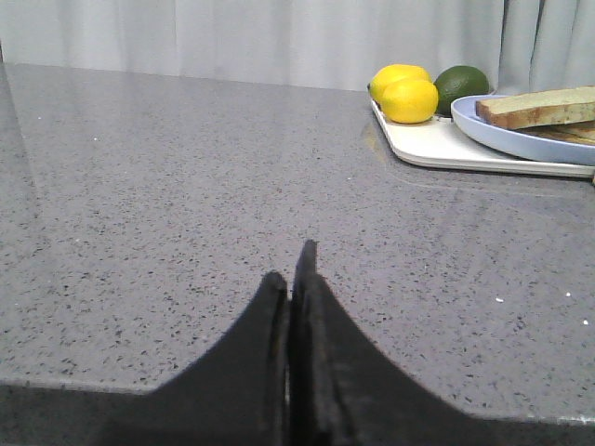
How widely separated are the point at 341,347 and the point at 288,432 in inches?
0.87

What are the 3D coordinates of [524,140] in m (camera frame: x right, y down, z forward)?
(0.217, -0.059, 0.439)

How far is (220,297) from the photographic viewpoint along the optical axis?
9.57 inches

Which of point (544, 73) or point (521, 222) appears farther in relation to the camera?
point (544, 73)

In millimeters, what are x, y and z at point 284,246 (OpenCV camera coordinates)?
(-9, 29, 294)

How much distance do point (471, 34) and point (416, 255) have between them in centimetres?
56.0

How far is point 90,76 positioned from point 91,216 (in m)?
0.492

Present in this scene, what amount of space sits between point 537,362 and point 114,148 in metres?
0.387

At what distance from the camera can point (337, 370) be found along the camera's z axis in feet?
0.241

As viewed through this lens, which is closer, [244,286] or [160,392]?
[160,392]

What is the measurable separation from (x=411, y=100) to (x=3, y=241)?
441mm

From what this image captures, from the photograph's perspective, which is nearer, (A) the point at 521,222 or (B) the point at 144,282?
(B) the point at 144,282

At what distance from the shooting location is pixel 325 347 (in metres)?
0.082

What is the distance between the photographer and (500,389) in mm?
199

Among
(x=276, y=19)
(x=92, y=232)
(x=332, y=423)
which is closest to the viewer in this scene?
(x=332, y=423)

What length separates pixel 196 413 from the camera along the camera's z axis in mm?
59

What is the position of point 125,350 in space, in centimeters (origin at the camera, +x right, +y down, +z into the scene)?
(-7.7, 6.6, 20.5)

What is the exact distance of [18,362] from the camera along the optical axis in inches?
7.67

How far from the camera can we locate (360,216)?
0.341 m

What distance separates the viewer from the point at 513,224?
13.60 inches

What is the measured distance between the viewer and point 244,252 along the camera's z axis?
0.285 metres

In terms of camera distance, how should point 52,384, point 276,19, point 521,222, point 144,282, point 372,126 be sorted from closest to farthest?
point 52,384
point 144,282
point 521,222
point 372,126
point 276,19
